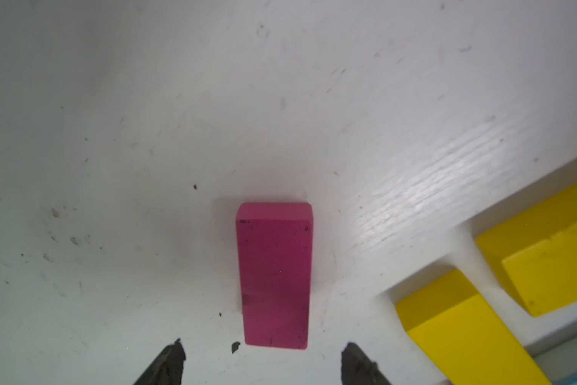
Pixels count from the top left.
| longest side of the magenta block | 2.4 inches |
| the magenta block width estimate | 1.1 inches |
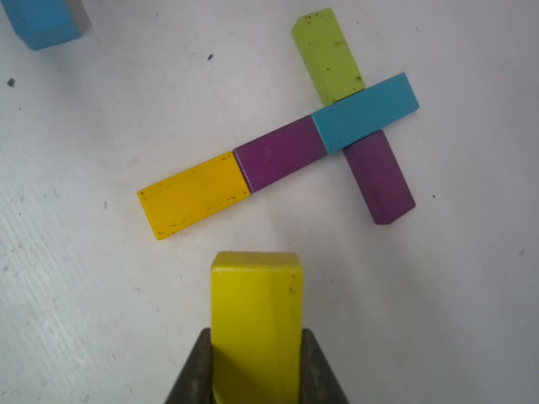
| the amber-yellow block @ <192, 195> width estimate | 1.1 inches |
